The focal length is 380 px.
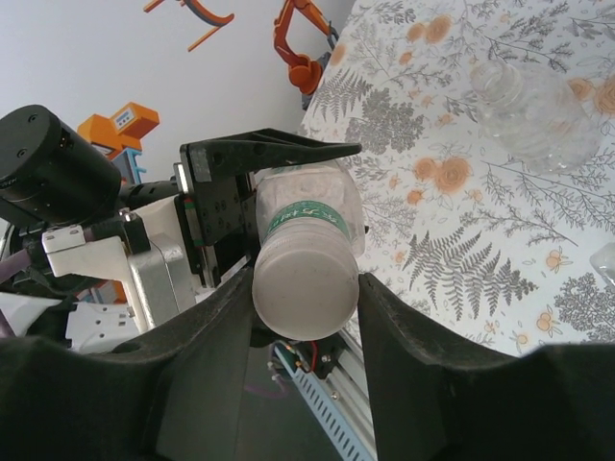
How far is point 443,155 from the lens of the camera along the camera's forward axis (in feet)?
1.558

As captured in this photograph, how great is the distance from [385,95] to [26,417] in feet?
1.978

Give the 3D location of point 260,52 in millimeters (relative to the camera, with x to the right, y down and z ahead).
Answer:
(-92, -334, 711)

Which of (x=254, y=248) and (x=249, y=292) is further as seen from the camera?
(x=254, y=248)

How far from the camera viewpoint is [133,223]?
0.171 meters

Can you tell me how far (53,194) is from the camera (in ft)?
0.721

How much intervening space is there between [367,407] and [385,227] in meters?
0.239

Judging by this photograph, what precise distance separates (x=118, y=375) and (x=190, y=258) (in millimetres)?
193

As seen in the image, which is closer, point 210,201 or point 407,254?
point 210,201

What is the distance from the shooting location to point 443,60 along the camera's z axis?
0.504m

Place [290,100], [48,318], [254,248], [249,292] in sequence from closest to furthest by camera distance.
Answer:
[249,292], [254,248], [48,318], [290,100]

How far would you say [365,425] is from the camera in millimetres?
482

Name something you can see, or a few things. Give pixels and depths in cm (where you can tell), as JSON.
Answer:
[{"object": "white cap", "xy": [306, 280], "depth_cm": 13.5}, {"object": "green band", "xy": [306, 213]}]

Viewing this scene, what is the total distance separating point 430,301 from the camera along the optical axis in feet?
1.469

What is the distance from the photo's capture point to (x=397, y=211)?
0.514 m

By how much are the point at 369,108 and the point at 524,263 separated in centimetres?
34.1

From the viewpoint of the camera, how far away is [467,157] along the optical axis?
448mm

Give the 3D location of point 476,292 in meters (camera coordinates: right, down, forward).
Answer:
(0.180, 0.069, 0.407)
